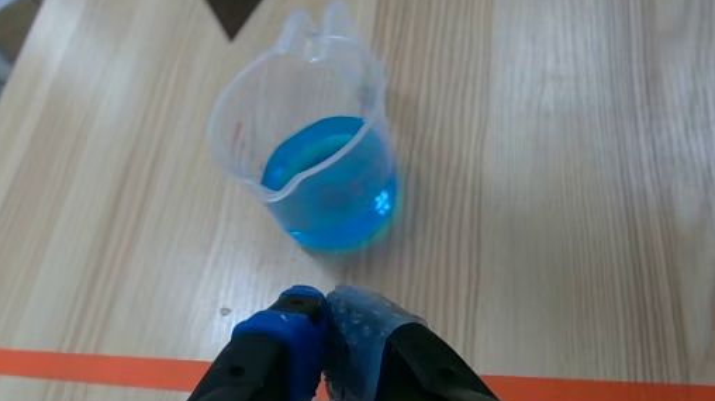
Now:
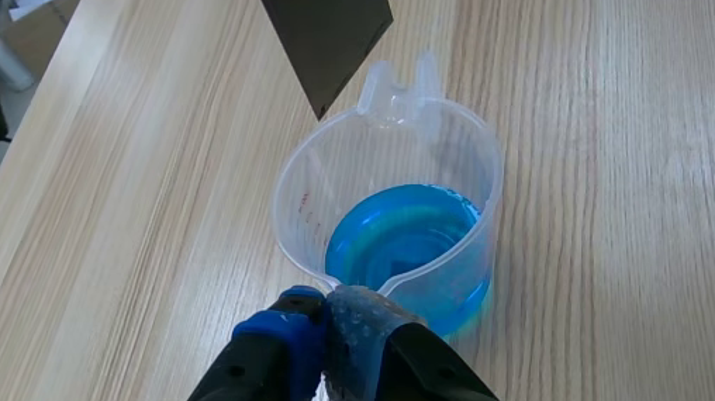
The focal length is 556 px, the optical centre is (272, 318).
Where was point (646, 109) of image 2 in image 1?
[530, 48]
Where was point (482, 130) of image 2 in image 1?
[372, 59]
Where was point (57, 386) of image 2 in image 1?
[40, 315]
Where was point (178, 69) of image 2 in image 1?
[142, 38]
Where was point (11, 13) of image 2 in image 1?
out of view
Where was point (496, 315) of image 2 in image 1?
[404, 223]
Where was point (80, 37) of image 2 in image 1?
[54, 14]
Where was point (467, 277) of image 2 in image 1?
[366, 180]
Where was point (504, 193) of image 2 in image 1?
[414, 125]
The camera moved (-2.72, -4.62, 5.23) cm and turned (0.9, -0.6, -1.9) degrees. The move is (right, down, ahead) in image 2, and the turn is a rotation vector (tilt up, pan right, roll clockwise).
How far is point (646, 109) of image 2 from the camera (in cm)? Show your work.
Same point in image 1: (530, 48)
Lens distortion: small
With the camera's turn undone = (530, 48) rotated by (-0.9, 0.6, 1.9) degrees = (544, 66)
Disparity in x = 544 - 646 = -102 px
Pixels from centre = 544 - 272 = 272 px
Depth = (focal length × move right - pixels from centre × move ahead) / disparity = (556 × (-2.72) - 272 × 5.23) / (-102) = (-1512.32 - 1422.56) / (-102) = -2934.88 / (-102) = 28.8 cm
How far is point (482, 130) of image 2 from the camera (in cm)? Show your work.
Same point in image 1: (372, 59)
Lens distortion: small
With the camera's turn undone = (372, 59) rotated by (-0.9, 0.6, 1.9) degrees = (386, 73)
Disparity in x = 386 - 482 = -96 px
Pixels from centre = 386 - 272 = 114 px
Depth = (focal length × move right - pixels from centre × move ahead) / disparity = (556 × (-2.72) - 114 × 5.23) / (-96) = (-1512.32 - 596.22) / (-96) = -2108.54 / (-96) = 22.0 cm
